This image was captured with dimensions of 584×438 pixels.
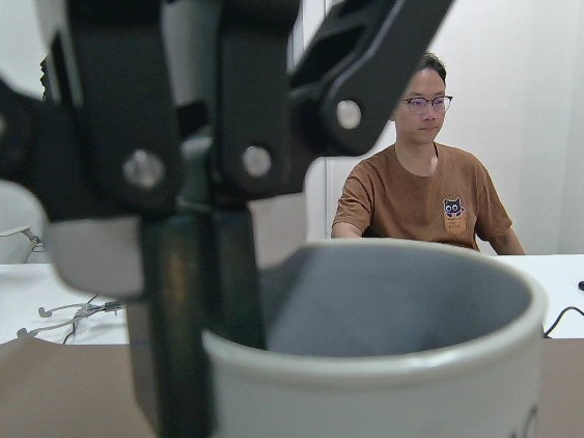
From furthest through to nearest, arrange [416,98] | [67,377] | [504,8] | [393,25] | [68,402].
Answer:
[504,8] > [416,98] > [67,377] > [68,402] > [393,25]

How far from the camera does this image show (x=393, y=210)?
1.481m

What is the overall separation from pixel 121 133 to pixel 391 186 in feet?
4.759

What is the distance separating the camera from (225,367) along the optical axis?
88mm

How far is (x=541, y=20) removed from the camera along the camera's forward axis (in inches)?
91.90

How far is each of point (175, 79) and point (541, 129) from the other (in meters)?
2.717

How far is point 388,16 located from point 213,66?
4.3 centimetres

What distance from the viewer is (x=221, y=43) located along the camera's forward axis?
0.311ft

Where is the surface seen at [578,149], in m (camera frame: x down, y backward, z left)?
(-0.350, -2.383, -1.452)

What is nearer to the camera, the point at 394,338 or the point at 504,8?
the point at 394,338

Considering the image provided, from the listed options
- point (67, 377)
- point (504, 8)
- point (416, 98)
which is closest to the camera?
point (67, 377)

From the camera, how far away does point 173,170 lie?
84mm

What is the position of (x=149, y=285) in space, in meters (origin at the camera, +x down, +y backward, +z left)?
(0.012, -0.090, 0.026)

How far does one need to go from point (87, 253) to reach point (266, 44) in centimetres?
5.3

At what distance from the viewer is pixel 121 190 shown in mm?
79

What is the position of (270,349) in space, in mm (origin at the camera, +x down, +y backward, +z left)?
(41, -150, 7)

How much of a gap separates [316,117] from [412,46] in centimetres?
2.9

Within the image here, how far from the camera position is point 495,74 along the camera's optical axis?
2392mm

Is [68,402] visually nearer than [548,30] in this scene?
Yes

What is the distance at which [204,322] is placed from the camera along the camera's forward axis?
0.309 ft

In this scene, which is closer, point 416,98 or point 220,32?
point 220,32

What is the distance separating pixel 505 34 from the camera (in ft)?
7.713

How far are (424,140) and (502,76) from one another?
49.78 inches
